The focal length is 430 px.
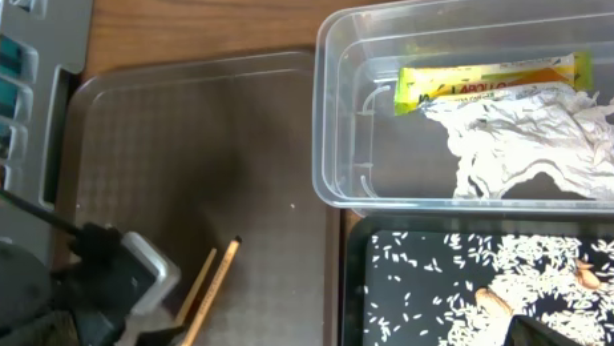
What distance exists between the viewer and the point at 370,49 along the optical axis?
32.7 cm

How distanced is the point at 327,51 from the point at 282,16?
0.150m

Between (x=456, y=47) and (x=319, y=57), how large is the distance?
0.360ft

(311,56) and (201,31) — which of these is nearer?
(311,56)

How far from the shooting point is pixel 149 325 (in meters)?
0.391

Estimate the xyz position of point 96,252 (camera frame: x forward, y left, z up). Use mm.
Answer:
(273, 138, -52)

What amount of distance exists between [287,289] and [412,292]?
0.103 m

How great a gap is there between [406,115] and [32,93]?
1.172ft

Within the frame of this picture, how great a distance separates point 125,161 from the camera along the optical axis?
0.433 meters

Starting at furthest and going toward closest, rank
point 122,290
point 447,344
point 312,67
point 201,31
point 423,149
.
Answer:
1. point 201,31
2. point 312,67
3. point 423,149
4. point 447,344
5. point 122,290

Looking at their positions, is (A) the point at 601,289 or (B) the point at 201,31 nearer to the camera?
(A) the point at 601,289

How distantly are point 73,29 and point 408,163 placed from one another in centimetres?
38.2

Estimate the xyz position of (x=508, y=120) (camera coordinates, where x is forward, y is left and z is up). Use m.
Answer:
(0.322, -0.146, 0.038)

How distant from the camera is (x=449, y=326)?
32.8 cm

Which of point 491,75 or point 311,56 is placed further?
point 311,56

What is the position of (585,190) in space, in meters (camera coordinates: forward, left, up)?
(0.308, -0.194, -0.013)

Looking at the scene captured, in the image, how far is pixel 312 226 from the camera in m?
0.369

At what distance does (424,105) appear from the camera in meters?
0.340

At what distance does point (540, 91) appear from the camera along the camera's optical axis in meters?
0.318

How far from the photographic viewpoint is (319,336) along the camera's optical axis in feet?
1.144

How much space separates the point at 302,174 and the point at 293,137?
0.117 feet

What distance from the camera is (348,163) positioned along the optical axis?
0.337 meters

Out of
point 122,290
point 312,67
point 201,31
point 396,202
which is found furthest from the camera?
point 201,31
